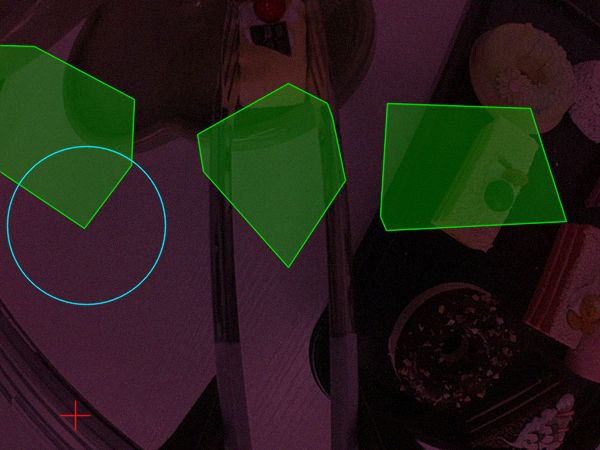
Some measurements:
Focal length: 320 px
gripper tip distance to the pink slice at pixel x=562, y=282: 15 centimeters.
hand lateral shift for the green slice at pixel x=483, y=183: Right by 9 centimeters.
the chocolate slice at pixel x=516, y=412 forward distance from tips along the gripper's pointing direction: 1 centimeter.
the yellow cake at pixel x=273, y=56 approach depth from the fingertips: 7 centimeters.
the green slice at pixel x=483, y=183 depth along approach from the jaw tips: 7 centimeters.
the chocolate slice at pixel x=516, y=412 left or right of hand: Right.
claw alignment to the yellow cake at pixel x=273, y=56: Left by 1 centimeter / up by 10 centimeters.
